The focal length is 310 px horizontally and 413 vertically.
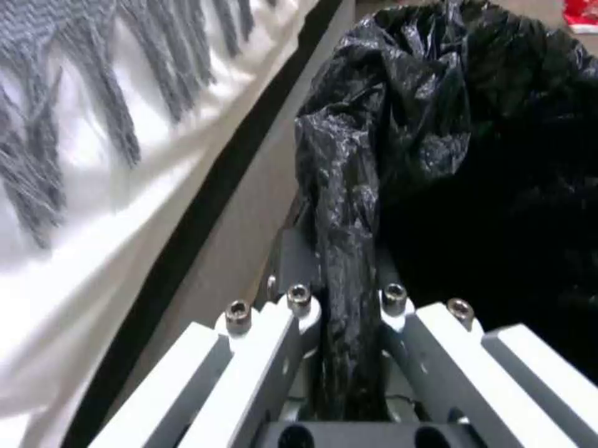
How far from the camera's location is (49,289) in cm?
20.5

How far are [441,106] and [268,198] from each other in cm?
51.0

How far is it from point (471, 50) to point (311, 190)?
0.094 metres

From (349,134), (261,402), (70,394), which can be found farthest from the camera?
(70,394)

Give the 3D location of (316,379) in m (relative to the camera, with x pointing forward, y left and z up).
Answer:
(0.098, -0.006, -0.038)

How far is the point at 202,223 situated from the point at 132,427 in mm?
398

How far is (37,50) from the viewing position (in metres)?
0.207

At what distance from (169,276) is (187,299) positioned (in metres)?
0.060

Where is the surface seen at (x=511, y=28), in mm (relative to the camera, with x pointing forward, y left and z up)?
(142, -101, 69)

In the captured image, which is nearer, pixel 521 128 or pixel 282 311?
pixel 282 311

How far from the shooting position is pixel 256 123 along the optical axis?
547 mm

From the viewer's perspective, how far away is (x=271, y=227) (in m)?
0.657

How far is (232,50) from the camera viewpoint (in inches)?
15.64

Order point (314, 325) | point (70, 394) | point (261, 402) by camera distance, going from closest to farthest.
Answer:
point (261, 402), point (314, 325), point (70, 394)

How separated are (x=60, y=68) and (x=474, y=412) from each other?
289mm

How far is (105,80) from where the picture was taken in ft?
0.825

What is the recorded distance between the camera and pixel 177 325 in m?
0.430

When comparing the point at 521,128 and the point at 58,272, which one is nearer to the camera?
the point at 521,128

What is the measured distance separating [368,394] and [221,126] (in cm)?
36.2

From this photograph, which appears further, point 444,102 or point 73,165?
point 73,165

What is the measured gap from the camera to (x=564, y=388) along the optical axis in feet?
0.211

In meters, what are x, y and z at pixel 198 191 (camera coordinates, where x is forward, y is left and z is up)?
(0.420, 0.138, 0.034)

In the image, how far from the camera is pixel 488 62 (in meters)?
0.144
